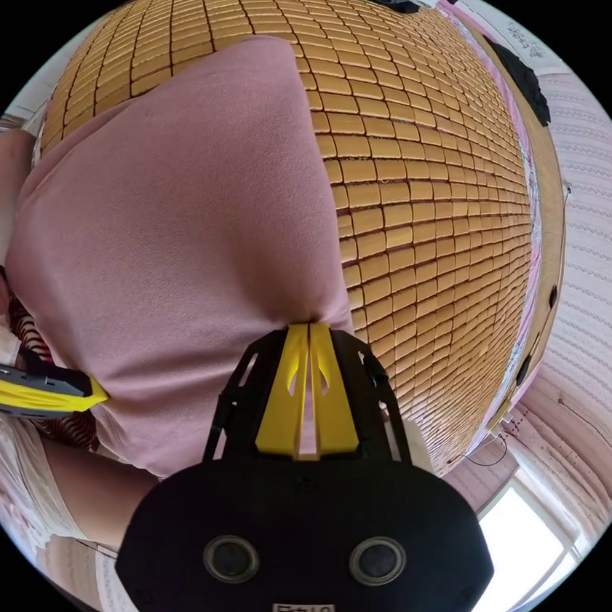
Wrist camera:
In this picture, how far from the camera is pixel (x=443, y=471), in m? 0.681 metres
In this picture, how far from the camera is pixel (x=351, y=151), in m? 0.165 metres
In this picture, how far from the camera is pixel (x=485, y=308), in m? 0.319 metres
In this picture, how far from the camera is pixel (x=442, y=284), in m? 0.257 metres
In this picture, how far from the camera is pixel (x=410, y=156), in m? 0.184 metres
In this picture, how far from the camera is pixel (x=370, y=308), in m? 0.225 metres
